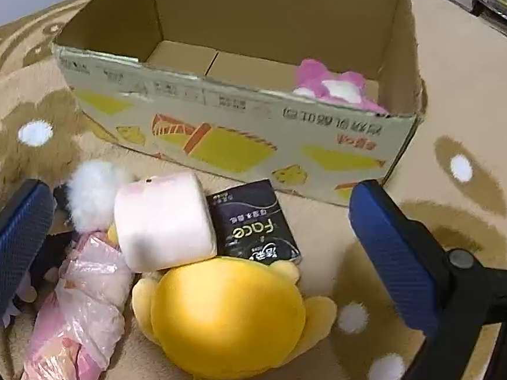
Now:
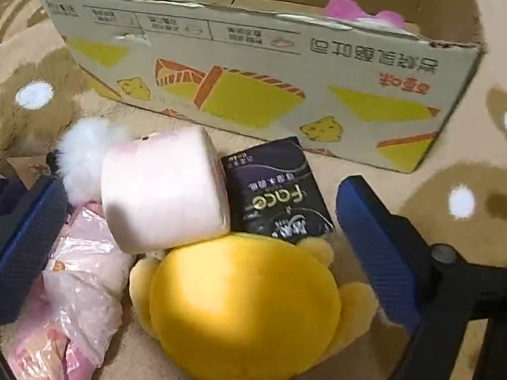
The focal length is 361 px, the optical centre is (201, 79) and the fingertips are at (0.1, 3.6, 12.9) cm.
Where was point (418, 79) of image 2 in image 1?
[367, 139]
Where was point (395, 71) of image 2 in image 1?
[349, 133]
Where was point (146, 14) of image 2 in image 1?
[151, 80]
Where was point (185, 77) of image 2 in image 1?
[179, 129]
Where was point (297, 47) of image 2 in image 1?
[272, 114]
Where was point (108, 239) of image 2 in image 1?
[113, 261]
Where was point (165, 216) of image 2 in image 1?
[165, 244]
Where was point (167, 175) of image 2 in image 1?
[168, 212]
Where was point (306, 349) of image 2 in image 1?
[278, 350]
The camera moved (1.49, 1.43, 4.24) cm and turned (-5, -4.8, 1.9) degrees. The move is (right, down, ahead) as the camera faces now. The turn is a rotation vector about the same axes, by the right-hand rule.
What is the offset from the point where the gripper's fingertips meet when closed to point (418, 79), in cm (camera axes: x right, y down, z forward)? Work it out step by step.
In image 1: (367, 139)
Lens distortion: too large to triangulate
Depth ~ 13.5 cm
Right of the camera ~ 9.3 cm
Down from the camera ~ 0.0 cm
Offset = (right, down, depth) - fingertips = (9.3, 0.0, 13.5) - (0.1, 3.6, 12.9) = (9.2, -3.6, 0.6) cm
Between the fingers? no
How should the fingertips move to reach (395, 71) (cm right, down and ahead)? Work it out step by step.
In image 1: (349, 133)
Lens distortion: too large to triangulate
Depth ~ 13.7 cm
Right of the camera ~ 8.2 cm
Down from the camera ~ -0.4 cm
Offset = (right, down, depth) - fingertips = (8.2, -0.4, 13.7) - (0.1, 3.6, 12.9) = (8.1, -4.0, 0.8) cm
Between the fingers? no
